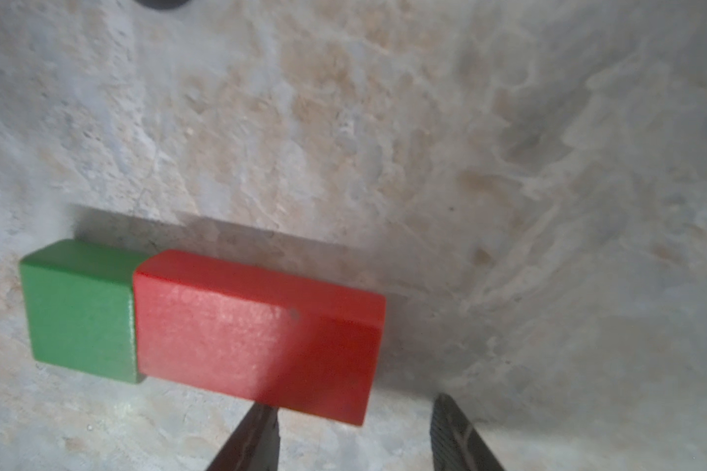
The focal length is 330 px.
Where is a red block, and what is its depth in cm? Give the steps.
Pixel: (246, 331)
Opposite edges: (135, 308), (376, 361)
Size in the image = sqrt((376 - 135)^2 + (361 - 308)^2) = 247 px
Physical size: about 6.2 cm
Distance from the camera = focal length * physical size / size in the image = 330 * 6.2 / 247 = 8.3 cm
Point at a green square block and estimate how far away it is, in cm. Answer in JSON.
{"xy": [76, 276], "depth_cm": 8.3}
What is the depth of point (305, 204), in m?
0.088
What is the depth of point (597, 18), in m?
0.068
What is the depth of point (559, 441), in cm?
9.6
